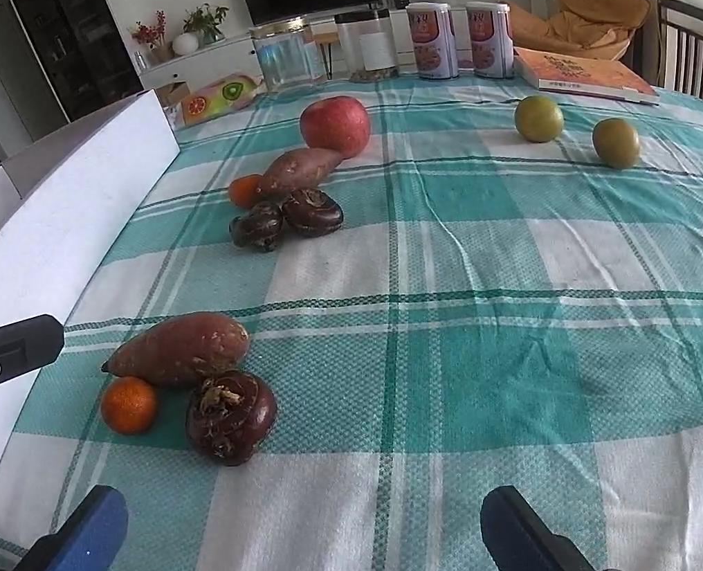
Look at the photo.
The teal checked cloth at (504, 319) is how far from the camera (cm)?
22.2 centimetres

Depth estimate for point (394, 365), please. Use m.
0.211 metres

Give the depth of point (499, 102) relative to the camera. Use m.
0.485 metres

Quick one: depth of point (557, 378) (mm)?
192 millimetres

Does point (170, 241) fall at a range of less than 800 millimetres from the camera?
Yes

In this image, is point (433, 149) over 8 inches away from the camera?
Yes

